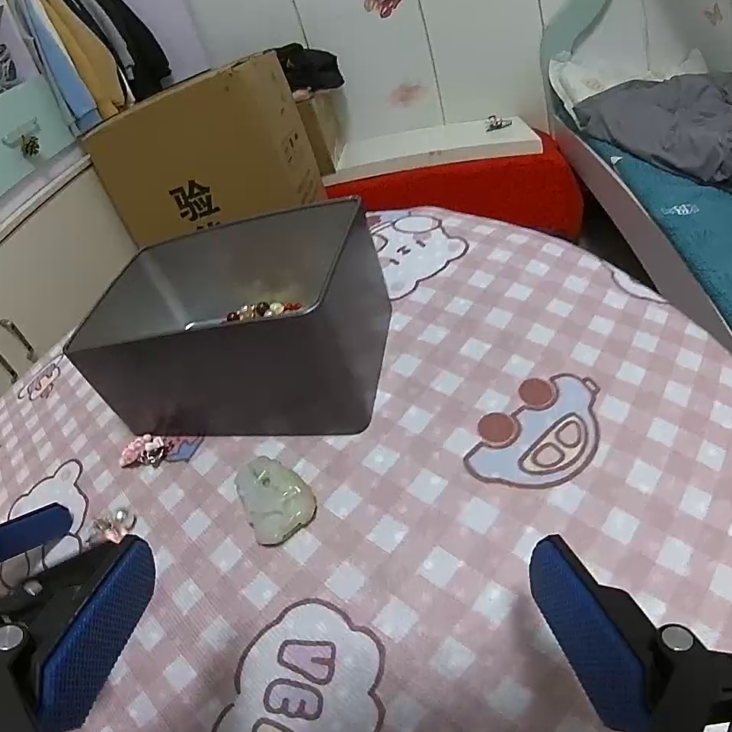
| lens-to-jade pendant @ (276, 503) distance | 7.5 in |
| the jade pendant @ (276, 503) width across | 1.2 in |
